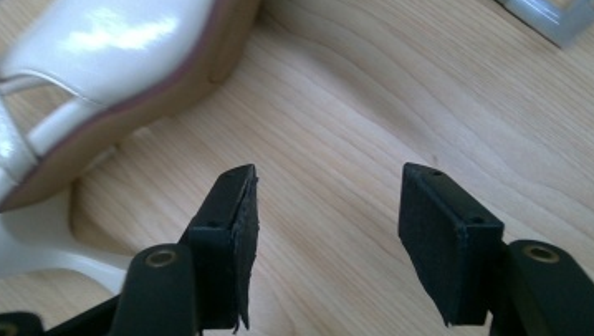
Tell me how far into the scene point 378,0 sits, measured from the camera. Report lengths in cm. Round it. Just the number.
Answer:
18
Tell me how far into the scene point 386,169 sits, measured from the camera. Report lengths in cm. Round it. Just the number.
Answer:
17
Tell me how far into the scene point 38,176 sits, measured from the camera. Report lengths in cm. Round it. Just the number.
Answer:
13
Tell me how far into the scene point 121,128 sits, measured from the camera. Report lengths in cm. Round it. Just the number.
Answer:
13
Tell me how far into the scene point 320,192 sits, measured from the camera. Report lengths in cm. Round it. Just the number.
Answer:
17
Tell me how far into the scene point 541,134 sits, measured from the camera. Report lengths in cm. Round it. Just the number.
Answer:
17
